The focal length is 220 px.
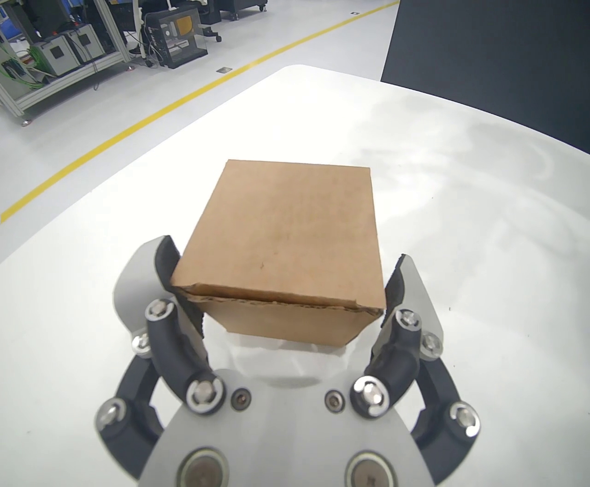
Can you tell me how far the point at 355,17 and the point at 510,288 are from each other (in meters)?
4.51

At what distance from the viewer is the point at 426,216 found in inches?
8.05

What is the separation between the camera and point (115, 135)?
4.876 feet

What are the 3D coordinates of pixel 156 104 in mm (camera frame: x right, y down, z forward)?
(-1059, -1140, 1699)

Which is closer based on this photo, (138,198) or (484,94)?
(138,198)

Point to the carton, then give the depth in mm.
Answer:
(286, 240), 96 mm

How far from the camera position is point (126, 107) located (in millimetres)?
1705

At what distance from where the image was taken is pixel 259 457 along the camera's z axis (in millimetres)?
47

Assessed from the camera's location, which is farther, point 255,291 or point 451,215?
point 451,215

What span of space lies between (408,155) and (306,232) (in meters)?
0.23

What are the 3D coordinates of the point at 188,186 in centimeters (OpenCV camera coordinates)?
(-10.9, -6.6, 23.9)

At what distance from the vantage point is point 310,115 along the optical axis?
0.991 feet

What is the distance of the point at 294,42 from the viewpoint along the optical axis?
241.3 centimetres

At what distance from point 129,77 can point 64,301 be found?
9.600 ft

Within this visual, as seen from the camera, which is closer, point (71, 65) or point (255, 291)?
point (255, 291)

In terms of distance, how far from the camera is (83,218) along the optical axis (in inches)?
8.65

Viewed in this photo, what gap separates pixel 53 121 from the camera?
167.6cm

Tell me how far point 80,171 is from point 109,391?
68.11 inches
